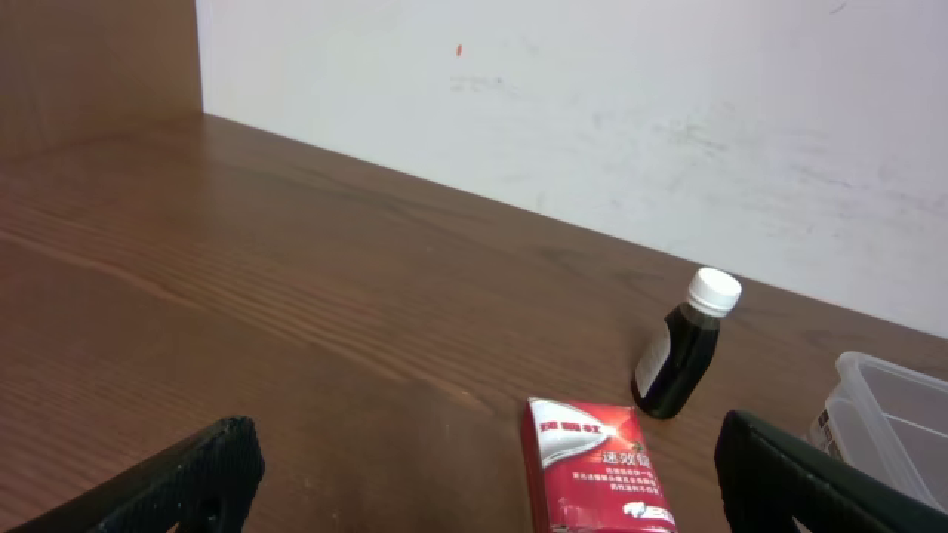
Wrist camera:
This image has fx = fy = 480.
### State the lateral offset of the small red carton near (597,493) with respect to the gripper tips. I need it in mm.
right 62 mm

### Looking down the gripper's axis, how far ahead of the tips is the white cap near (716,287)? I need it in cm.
~20.1 cm

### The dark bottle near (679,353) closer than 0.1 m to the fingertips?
nope

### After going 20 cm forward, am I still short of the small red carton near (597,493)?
nope

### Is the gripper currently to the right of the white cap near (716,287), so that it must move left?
nope

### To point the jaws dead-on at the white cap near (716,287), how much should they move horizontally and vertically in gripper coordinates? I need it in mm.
right 154 mm, then down 75 mm

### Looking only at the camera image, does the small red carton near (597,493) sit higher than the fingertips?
nope

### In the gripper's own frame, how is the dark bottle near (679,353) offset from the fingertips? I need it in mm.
right 138 mm, then down 125 mm, then forward 200 mm

